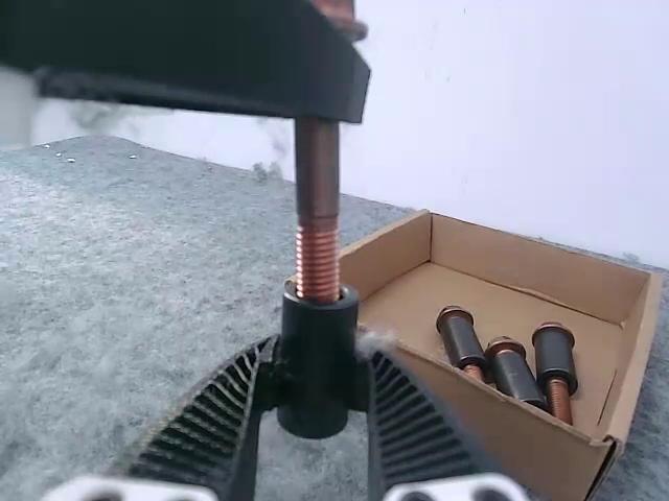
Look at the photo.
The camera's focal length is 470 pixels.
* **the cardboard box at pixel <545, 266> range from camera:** 30.2cm
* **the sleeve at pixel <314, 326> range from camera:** 10.2cm
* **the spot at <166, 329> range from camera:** 26.2cm
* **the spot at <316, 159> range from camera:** 9.6cm
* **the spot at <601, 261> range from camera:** 28.2cm
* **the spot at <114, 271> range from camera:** 31.8cm
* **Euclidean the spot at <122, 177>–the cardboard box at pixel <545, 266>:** 42.4cm
